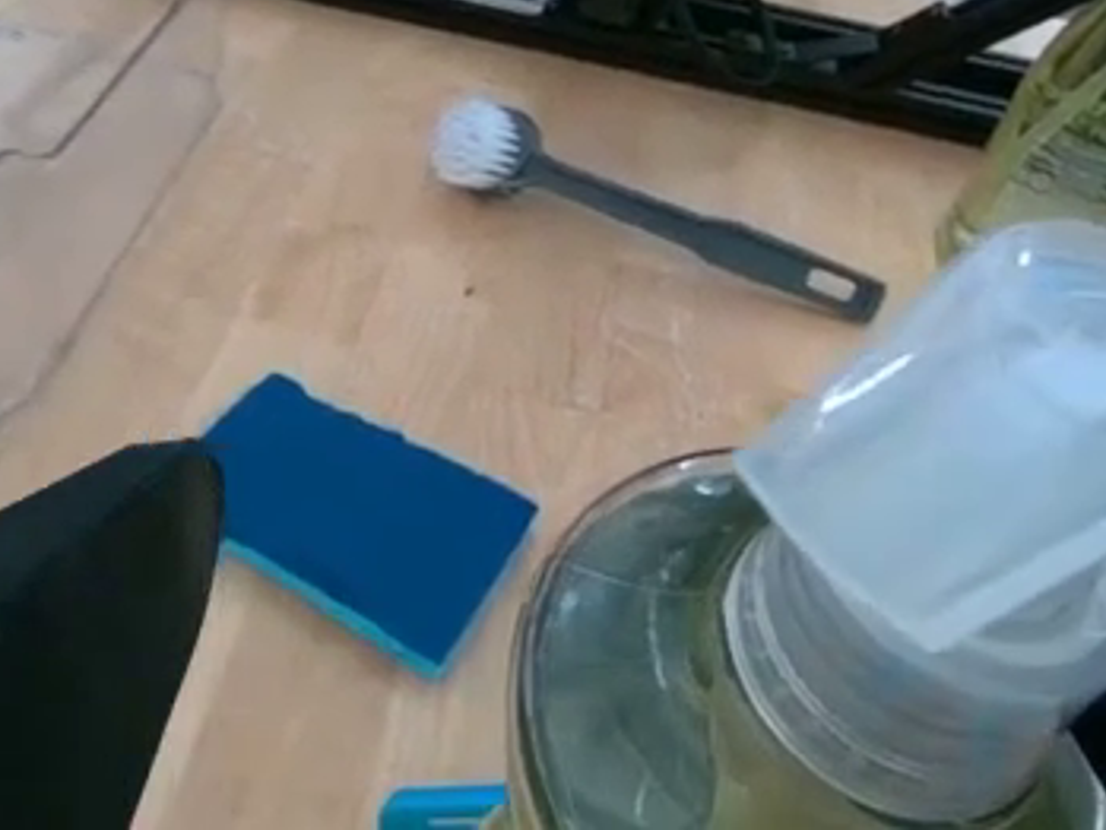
If the brush handle located at (749, 255) drifted to the right in the image, would it gain clearance from the blue sponge located at (369, 524)?
=> yes
If you covered the right half of this photo with your hand, would most of the brush handle located at (749, 255) still be visible?
=> no
